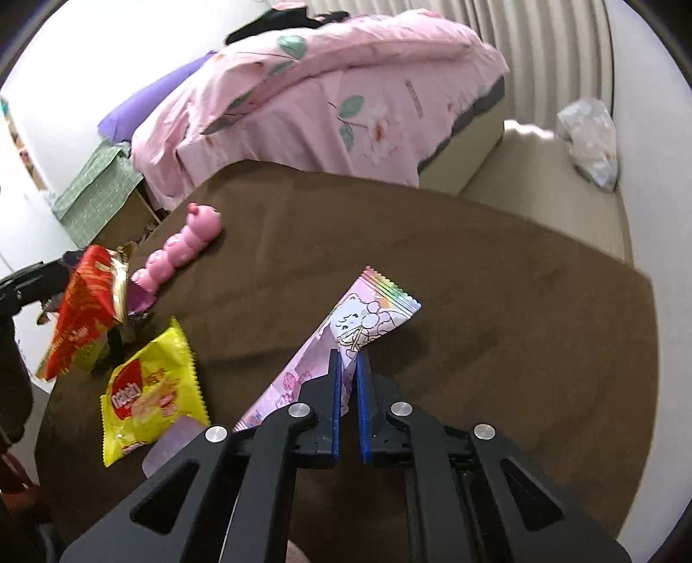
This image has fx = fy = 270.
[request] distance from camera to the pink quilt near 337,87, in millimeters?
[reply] Around 315 millimeters.
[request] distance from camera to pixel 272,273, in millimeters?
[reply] Around 186 millimeters.
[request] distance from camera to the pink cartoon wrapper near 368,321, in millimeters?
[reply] Around 122 millimeters.
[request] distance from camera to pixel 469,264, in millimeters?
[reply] Around 154 millimeters.
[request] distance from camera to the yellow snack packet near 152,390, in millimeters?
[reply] Around 136 millimeters.
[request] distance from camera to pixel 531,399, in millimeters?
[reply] Around 102 millimeters.
